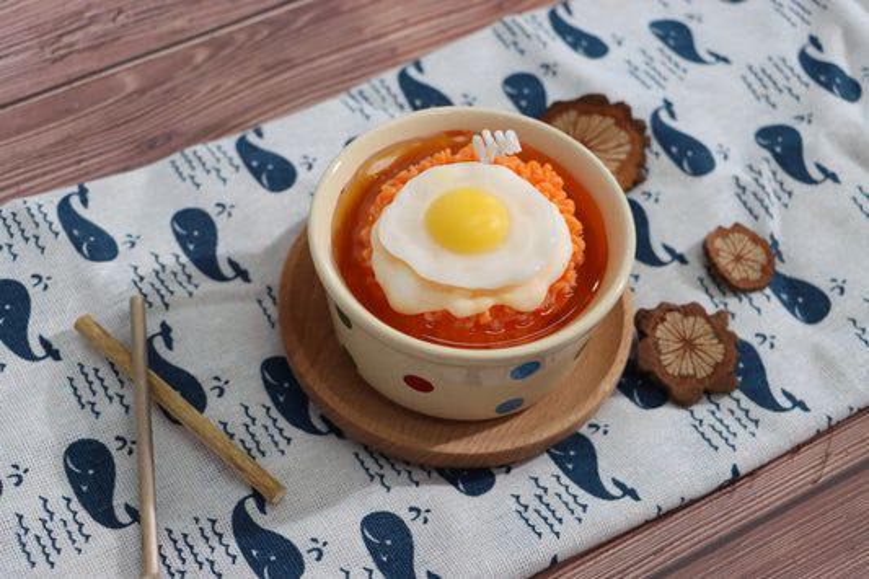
Relative to the camera, the white bowl with polka dot at (445, 364) sits at a depth of 38.2 centimetres.
Looking through the camera, the wooden coaster at (427, 429) is about 41.7 centimetres away.
In camera coordinates, the wooden chopstick at (185, 413) has a depth of 42.2 centimetres.
The photo places the bowl rim at (454, 351) at a depth of 37.7 centimetres.
